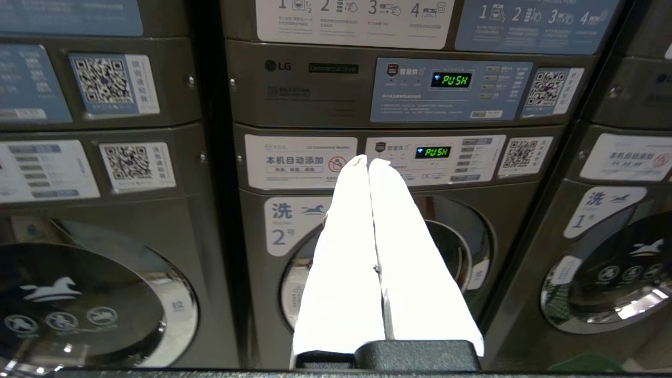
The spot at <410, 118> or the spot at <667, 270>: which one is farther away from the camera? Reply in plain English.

Between the spot at <410, 118> and the spot at <667, 270>, the object deeper in the scene is the spot at <667, 270>.

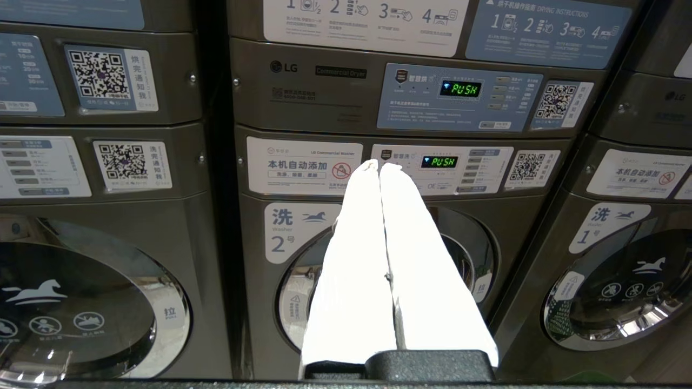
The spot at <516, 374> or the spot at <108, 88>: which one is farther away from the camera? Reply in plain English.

Between the spot at <516, 374> and the spot at <108, 88>, the object deeper in the scene is the spot at <516, 374>.

